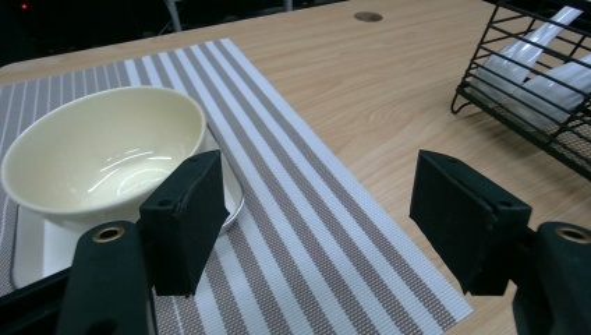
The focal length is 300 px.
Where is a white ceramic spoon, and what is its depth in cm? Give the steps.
Position in the image: (572, 73)
Edge pixels: (537, 76), (571, 109)
Span in pixels = √((571 − 537)² + (109 − 76)²) = 47 px
Physical span ≈ 3.5 cm
Depth = focal length × physical span / span in pixels = 300 × 3.5 / 47 = 22.3 cm
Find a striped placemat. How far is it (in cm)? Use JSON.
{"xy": [318, 270], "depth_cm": 20.5}
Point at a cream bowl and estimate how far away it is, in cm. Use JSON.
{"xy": [89, 161], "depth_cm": 23.4}
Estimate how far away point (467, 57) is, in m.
0.419
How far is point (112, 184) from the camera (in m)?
0.241
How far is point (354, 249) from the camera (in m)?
0.216
